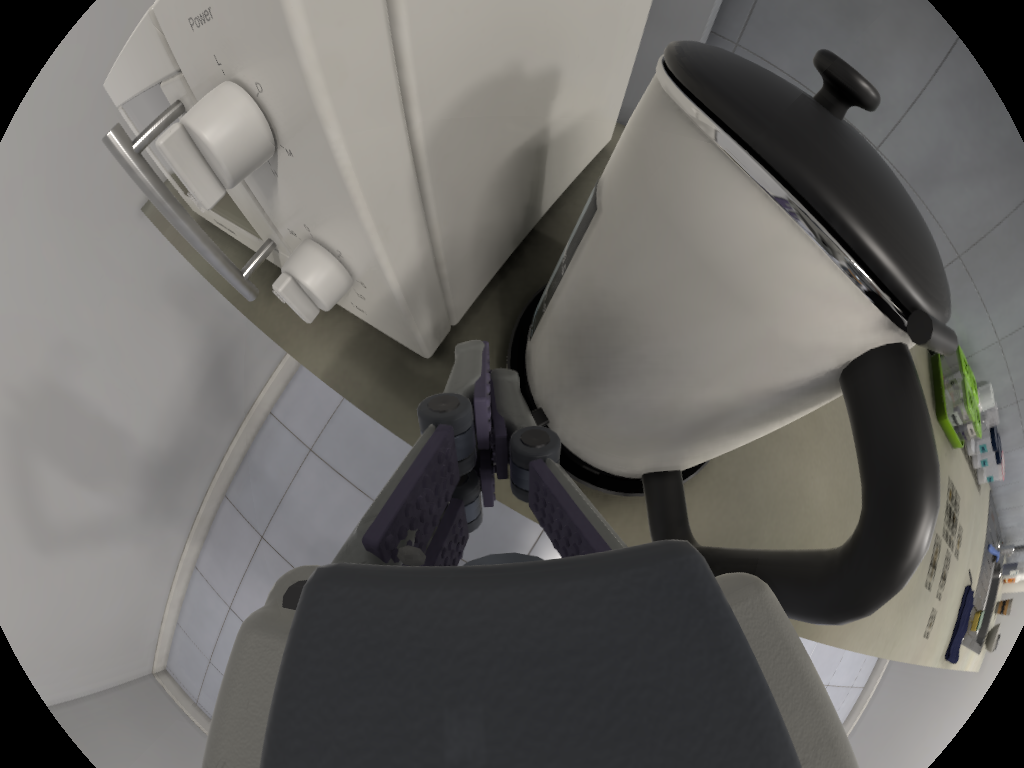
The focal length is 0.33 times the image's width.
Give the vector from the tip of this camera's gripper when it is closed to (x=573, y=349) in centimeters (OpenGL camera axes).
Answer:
(3.4, 2.3, -0.7)

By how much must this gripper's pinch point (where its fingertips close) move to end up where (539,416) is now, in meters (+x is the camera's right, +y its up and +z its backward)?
(0.025, -0.010, -0.069)

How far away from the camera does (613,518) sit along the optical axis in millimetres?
223

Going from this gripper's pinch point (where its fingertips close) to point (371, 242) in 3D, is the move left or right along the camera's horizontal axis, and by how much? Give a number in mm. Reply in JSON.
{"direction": "left", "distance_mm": 46}

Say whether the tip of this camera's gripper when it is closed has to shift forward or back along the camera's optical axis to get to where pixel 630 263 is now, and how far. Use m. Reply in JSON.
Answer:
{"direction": "back", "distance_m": 0.044}

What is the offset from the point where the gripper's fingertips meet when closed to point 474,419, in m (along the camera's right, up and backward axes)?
(-0.003, -0.002, 0.026)

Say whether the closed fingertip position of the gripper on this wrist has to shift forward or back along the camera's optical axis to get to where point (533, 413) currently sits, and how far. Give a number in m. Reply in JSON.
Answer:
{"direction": "forward", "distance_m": 0.070}

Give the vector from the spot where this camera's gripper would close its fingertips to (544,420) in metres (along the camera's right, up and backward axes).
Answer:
(0.028, -0.013, -0.069)

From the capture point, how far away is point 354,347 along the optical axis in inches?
9.92

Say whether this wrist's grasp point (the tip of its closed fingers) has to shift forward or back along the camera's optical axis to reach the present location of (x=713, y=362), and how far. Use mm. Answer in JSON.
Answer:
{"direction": "back", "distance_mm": 51}

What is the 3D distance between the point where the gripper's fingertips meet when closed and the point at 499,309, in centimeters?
15.1

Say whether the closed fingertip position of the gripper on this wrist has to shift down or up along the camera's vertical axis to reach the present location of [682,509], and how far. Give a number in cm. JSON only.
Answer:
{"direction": "down", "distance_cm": 5.9}

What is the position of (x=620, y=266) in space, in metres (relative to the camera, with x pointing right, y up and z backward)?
(0.032, 0.035, -0.093)

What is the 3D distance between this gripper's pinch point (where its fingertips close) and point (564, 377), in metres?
0.043

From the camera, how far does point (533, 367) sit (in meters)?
0.198

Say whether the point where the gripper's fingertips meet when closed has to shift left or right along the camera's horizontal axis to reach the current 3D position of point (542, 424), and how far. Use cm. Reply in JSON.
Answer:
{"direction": "right", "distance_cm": 2.7}

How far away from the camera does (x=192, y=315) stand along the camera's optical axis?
23.38 inches
